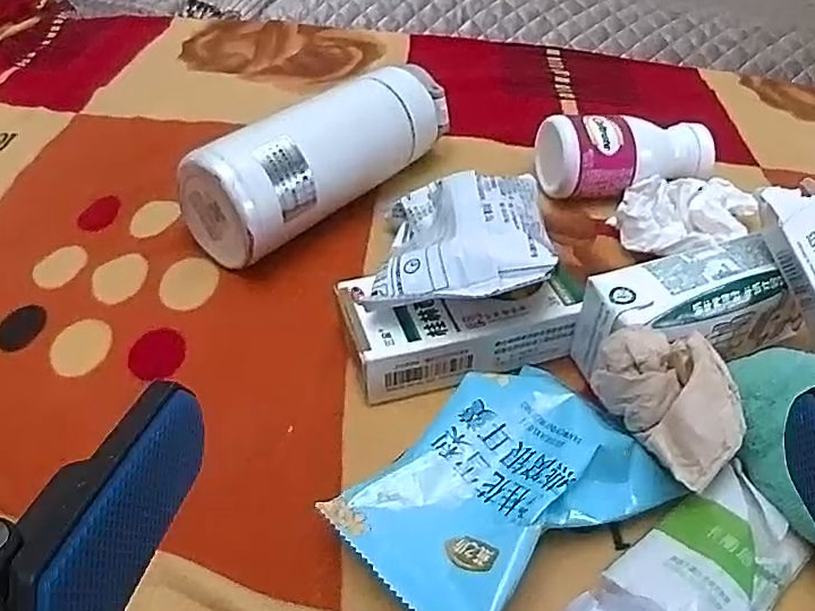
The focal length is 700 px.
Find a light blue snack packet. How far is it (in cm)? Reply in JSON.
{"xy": [444, 523], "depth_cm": 21.1}
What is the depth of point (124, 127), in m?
0.455
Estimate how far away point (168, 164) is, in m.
0.416
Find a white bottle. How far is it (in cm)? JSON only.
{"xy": [268, 180], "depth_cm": 32.1}
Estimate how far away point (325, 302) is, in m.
0.328
